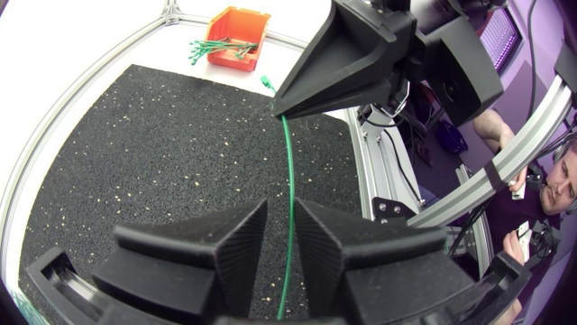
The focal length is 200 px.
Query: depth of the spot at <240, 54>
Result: Approximately 44.2cm.
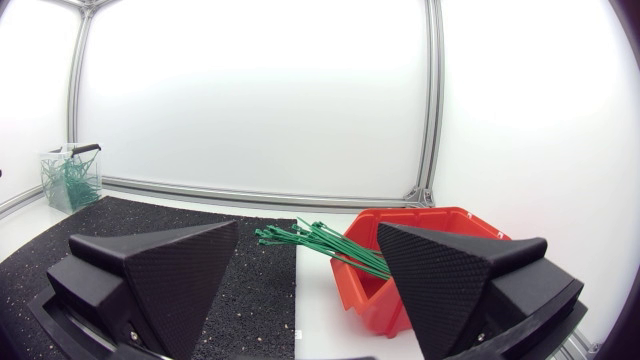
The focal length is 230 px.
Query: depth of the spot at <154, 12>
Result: Approximately 49.1cm.
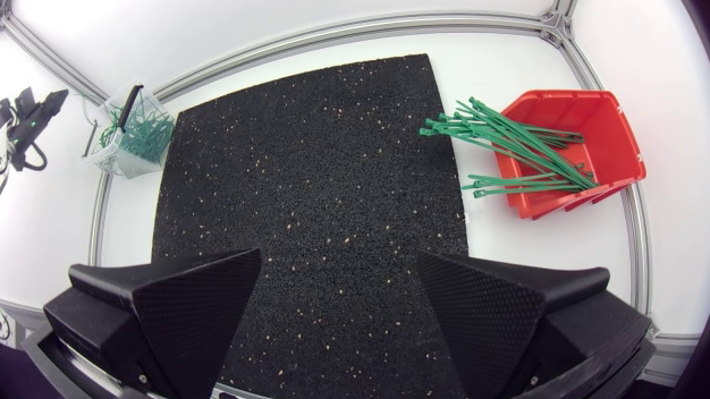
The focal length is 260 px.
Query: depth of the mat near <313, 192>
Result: Approximately 38.6cm.
